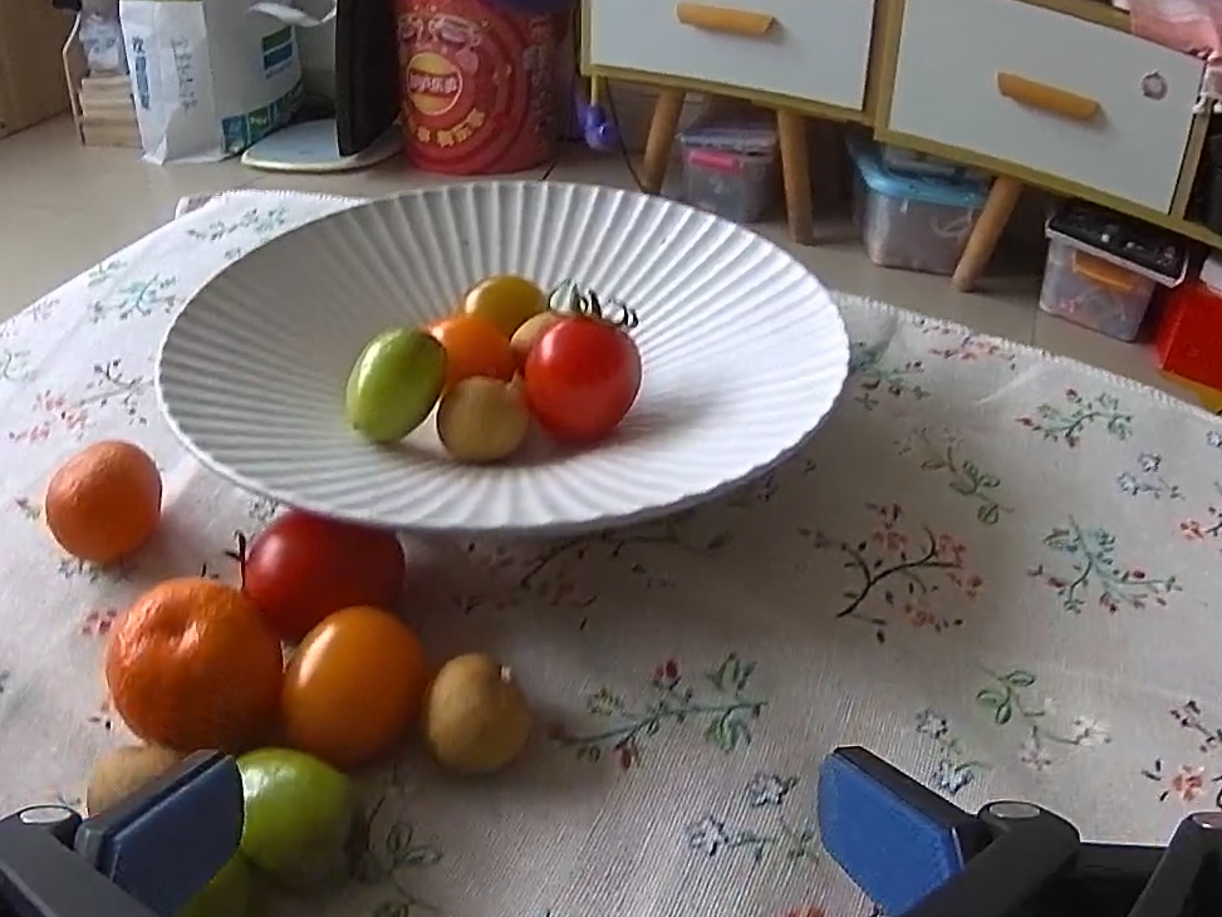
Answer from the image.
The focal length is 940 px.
Of the tangerine at pixel (192, 665) and the red tomato at pixel (583, 376), the lower depth value goes to the tangerine.
The red tomato at pixel (583, 376) measures three centimetres across.
In camera coordinates, the white plate has a depth of twenty-eight centimetres.
Relative to the camera, the green fruit at pixel (401, 369) sits at a depth of twenty-five centimetres.
